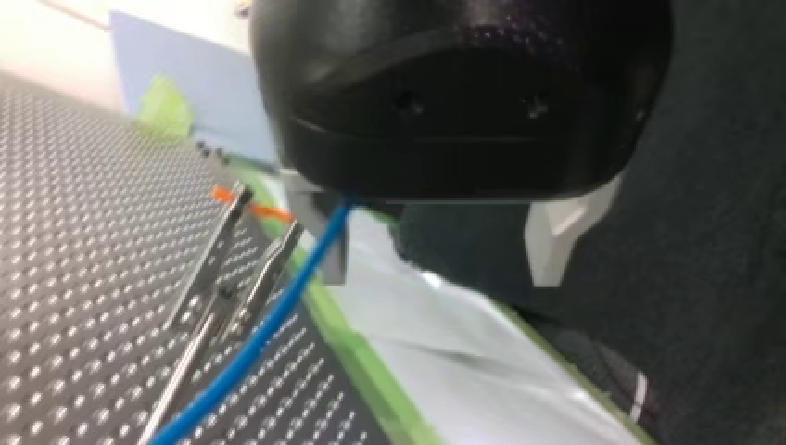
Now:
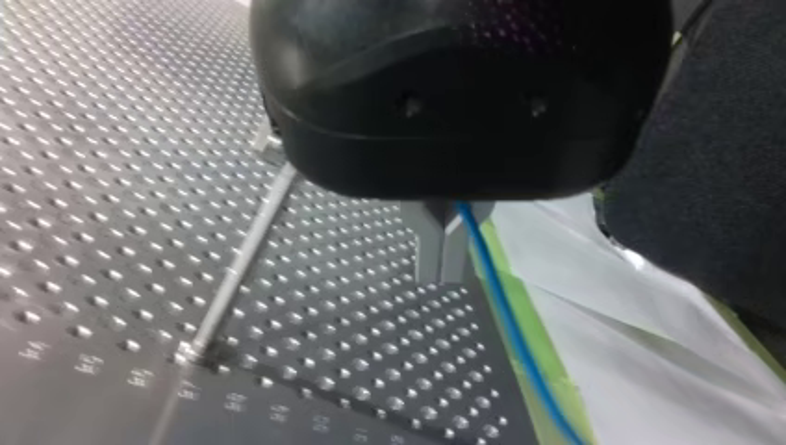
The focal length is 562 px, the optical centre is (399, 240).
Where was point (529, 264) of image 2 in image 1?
[362, 313]
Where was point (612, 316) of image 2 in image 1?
[436, 345]
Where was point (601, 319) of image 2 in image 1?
[430, 352]
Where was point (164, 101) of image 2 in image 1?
out of view
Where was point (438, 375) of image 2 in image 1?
out of view
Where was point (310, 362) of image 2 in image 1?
out of view
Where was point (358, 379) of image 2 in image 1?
out of view
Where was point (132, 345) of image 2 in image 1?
out of view
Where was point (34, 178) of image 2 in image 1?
out of view
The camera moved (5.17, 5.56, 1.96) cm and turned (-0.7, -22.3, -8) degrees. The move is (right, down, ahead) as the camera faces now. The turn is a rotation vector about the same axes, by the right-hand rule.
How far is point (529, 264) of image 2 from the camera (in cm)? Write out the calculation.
Same point in image 1: (362, 313)
Lens distortion: small
Without the rotation = (362, 313) rotated by (0.7, 22.3, 8) degrees = (576, 319)
Shift in y = 319 − 264 = 55 px
Pixels from centre = 319 − 240 = 79 px
Depth = (focal length × move down − pixels from centre × move ahead) / shift = (562 × 5.56 − 79 × 1.96) / 55 = (3124.72 − 154.84) / 55 = 2969.88 / 55 = 54.0 cm
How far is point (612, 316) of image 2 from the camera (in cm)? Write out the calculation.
Same point in image 1: (436, 345)
Lens distortion: small
Without the rotation = (436, 345) rotated by (0.7, 22.3, 8) degrees = (656, 369)
Shift in y = 369 − 316 = 53 px
Pixels from centre = 369 − 240 = 129 px
Depth = (focal length × move down − pixels from centre × move ahead) / shift = (562 × 5.56 − 129 × 1.96) / 53 = (3124.72 − 252.84) / 53 = 2871.88 / 53 = 54.2 cm
